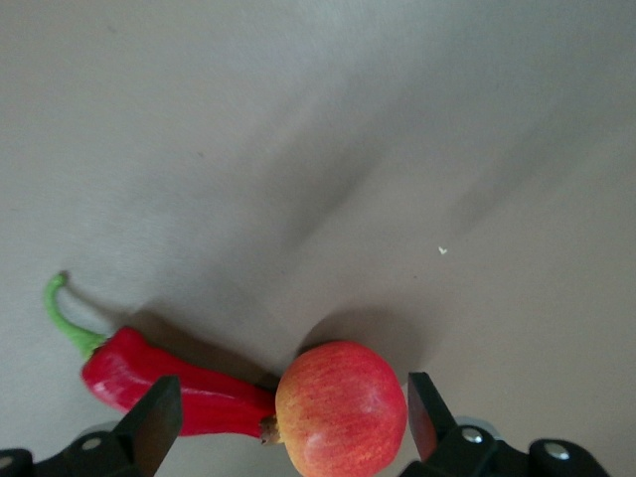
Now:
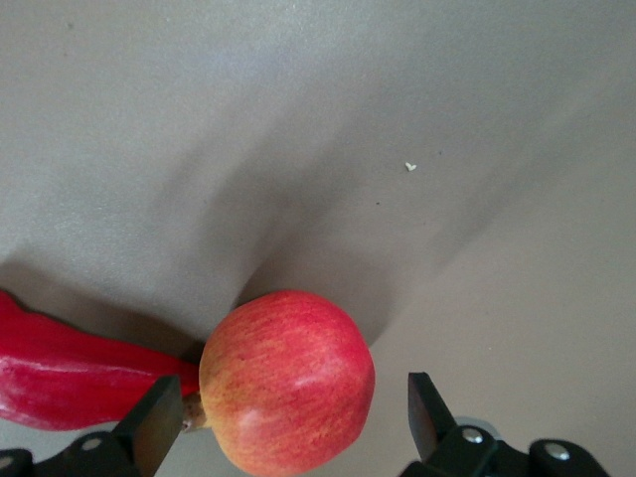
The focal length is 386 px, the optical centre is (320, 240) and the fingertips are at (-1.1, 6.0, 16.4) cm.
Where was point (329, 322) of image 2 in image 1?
[374, 373]
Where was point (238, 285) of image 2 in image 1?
[304, 332]
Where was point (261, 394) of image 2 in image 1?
[325, 425]
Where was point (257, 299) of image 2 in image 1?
[320, 348]
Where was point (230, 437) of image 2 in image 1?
[300, 454]
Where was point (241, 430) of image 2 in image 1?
[309, 450]
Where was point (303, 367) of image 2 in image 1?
[355, 408]
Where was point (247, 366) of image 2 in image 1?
[315, 404]
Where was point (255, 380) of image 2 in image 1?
[321, 415]
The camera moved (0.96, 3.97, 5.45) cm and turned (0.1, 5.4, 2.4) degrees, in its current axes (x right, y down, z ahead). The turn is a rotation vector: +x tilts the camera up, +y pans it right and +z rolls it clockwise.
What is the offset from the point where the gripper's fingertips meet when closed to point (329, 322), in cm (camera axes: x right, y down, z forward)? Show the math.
Match in image 1: (374, 373)
Lens distortion: small
With the camera's turn undone = (374, 373) rotated by (-0.1, -5.4, -2.4) degrees = (343, 371)
Parallax in y = 371 - 322 = 49 px
Pixels from centre = 371 - 240 = 131 px
Depth = (focal length * move down - pixels from centre * move ahead) / parallax = (386 * 3.97 - 131 * 5.45) / 49 = (1532.42 - 713.95) / 49 = 818.47 / 49 = 16.7 cm
Right of the camera = (x - centre x) * depth / focal length = (329 - 320) * 16.7 / 386 = 0.4 cm
Down from the camera = (y - centre y) * depth / focal length = (322 - 240) * 16.7 / 386 = 3.5 cm
From the fingertips = (right, down, depth) - fingertips = (0.4, 3.5, 16.7) - (-1.1, 6.0, 16.4) = (1.5, -2.5, 0.3) cm
Between the fingers? no
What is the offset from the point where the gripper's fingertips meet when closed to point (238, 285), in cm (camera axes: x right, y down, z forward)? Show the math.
Match in image 1: (304, 332)
Lens distortion: small
With the camera's turn undone = (304, 332) rotated by (-0.1, -5.4, -2.4) degrees = (271, 335)
Parallax in y = 335 - 285 = 50 px
Pixels from centre = 335 - 240 = 95 px
Depth = (focal length * move down - pixels from centre * move ahead) / parallax = (386 * 3.97 - 95 * 5.45) / 50 = (1532.42 - 517.75) / 50 = 1014.67 / 50 = 20.3 cm
Right of the camera = (x - centre x) * depth / focal length = (238 - 320) * 20.3 / 386 = -4.3 cm
Down from the camera = (y - centre y) * depth / focal length = (285 - 240) * 20.3 / 386 = 2.4 cm
From the fingertips = (right, down, depth) - fingertips = (-4.3, 2.4, 20.3) - (-1.1, 6.0, 16.4) = (-3.2, -3.6, 3.9) cm
Between the fingers? no
